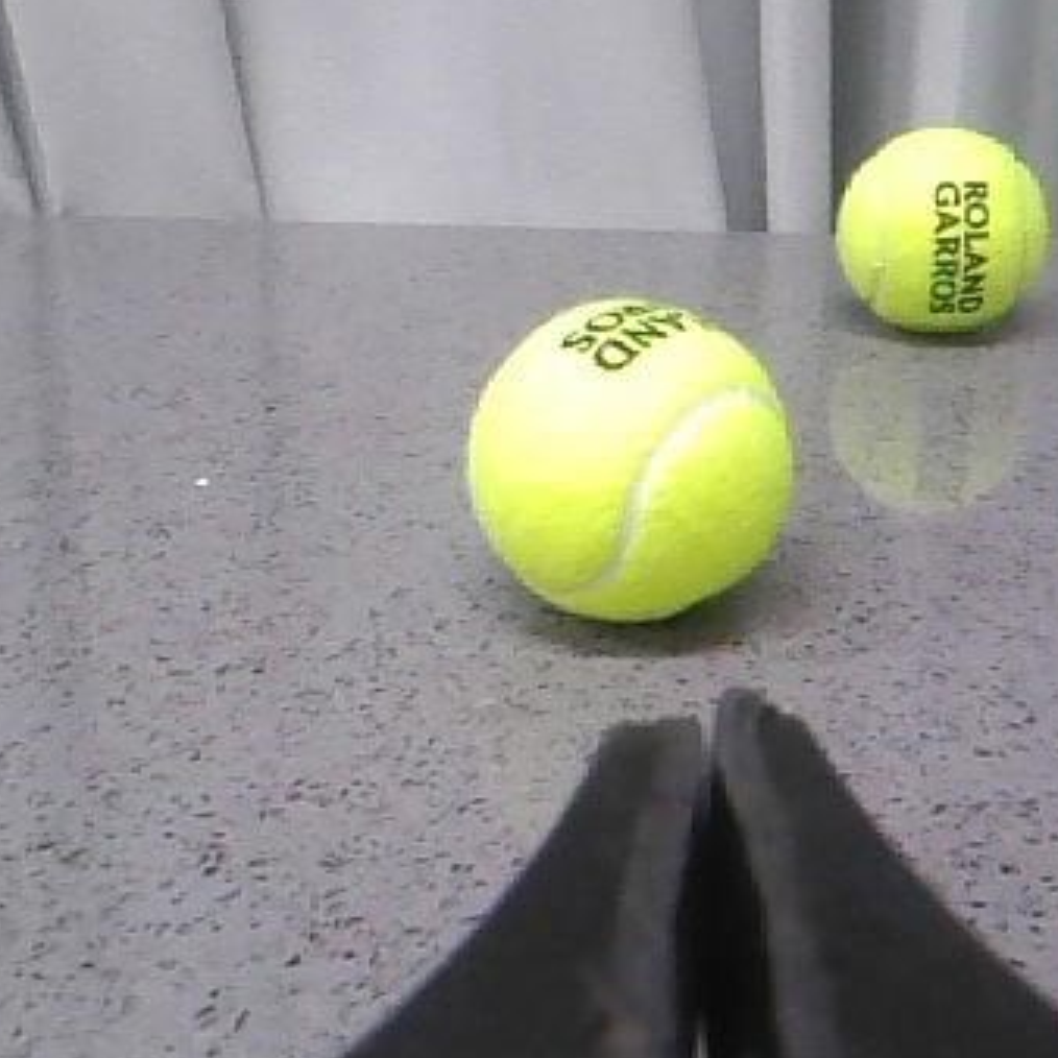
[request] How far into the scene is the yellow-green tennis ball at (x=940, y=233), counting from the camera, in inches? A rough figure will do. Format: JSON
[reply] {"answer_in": 19}
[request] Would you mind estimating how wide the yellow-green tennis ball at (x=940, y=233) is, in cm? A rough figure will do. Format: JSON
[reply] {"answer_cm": 7}
